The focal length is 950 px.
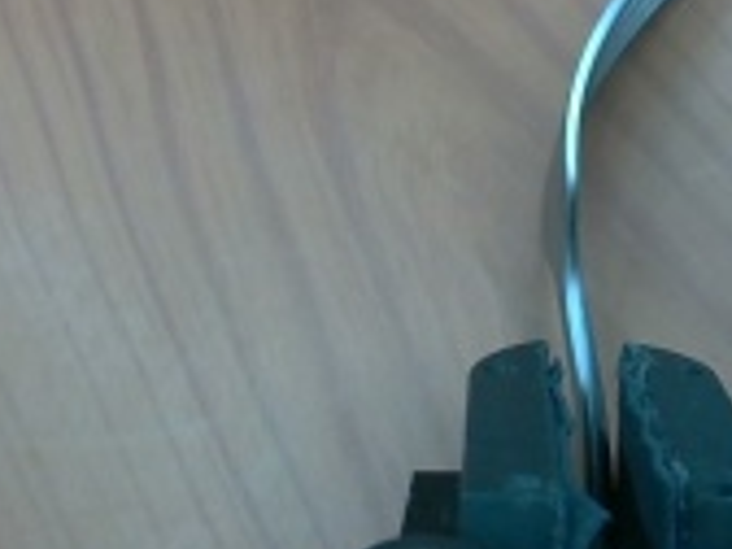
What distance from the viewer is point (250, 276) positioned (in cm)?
13.8

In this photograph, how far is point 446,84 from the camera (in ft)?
0.467

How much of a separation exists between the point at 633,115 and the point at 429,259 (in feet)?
0.117

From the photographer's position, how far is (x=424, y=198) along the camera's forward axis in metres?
0.136

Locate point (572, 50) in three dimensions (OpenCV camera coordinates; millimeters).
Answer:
(31, -33, 140)

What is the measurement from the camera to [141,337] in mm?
139

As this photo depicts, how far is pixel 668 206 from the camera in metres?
0.127

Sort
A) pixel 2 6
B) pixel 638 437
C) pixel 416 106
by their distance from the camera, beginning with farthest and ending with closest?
1. pixel 2 6
2. pixel 416 106
3. pixel 638 437

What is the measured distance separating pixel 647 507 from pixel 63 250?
10.0cm

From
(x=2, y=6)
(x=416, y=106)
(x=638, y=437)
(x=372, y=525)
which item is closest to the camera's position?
(x=638, y=437)

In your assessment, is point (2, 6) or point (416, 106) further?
point (2, 6)

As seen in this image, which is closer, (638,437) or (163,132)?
(638,437)

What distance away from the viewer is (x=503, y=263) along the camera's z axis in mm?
130

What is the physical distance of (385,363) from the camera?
129 mm

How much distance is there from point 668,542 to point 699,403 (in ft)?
0.060

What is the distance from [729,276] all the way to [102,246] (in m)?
0.090

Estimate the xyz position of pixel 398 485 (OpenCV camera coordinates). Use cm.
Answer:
(0.5, 2.8, 12.2)

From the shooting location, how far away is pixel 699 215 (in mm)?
126

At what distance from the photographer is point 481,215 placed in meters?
0.133

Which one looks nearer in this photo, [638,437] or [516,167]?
[638,437]

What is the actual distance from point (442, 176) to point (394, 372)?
0.097ft

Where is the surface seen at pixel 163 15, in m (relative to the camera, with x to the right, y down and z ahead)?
(-0.031, -0.040, 0.159)
